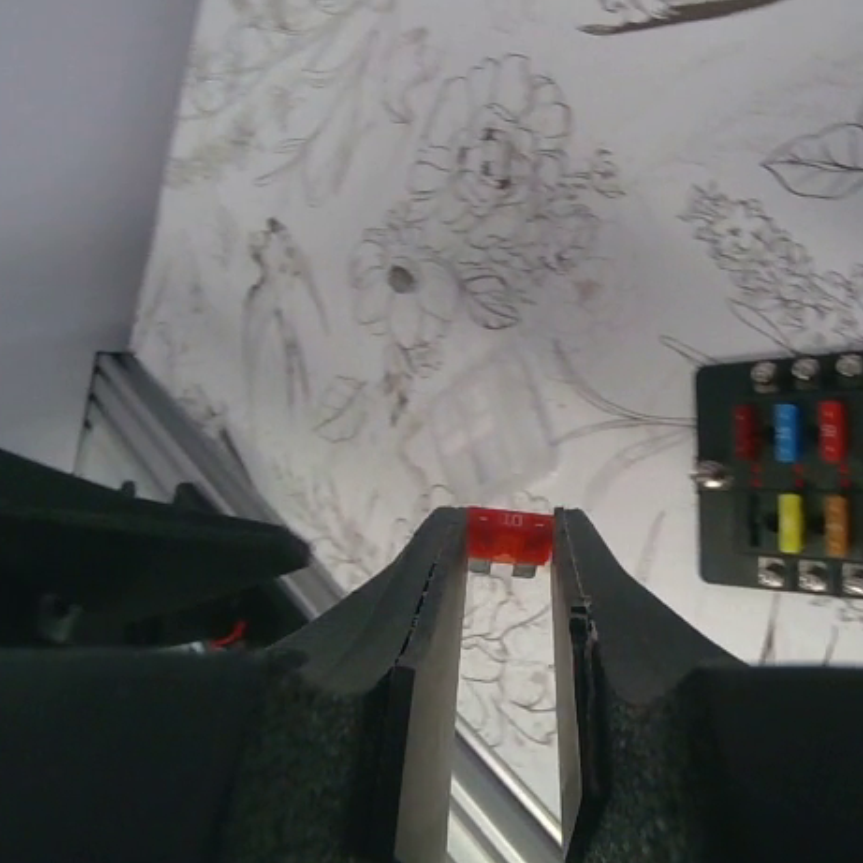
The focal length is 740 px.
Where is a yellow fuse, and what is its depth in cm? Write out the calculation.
Position in the image: (792, 523)
Endpoints: (790, 494), (792, 552)
Apparent size = √((792 − 790)² + (552 − 494)²) = 58 px
True size ≈ 1.9 cm
Distance from the camera = focal length × true size ÷ apparent size = 740 × 1.9 ÷ 58 = 24.2 cm
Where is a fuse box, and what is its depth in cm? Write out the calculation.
Position in the image: (792, 472)
Endpoints: (787, 358), (794, 590)
Apparent size = √((794 − 787)² + (590 − 358)²) = 232 px
True size ≈ 8.4 cm
Distance from the camera = focal length × true size ÷ apparent size = 740 × 8.4 ÷ 232 = 26.8 cm
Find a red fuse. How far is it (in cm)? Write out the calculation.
Position in the image: (500, 536)
Endpoints: (506, 563), (512, 511)
Apparent size = √((512 − 506)² + (563 − 511)²) = 52 px
True size ≈ 1.0 cm
Distance from the camera = focal length × true size ÷ apparent size = 740 × 1.0 ÷ 52 = 14.2 cm
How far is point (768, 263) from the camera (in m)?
0.276
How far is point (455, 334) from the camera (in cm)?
38.6
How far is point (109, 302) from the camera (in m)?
0.663
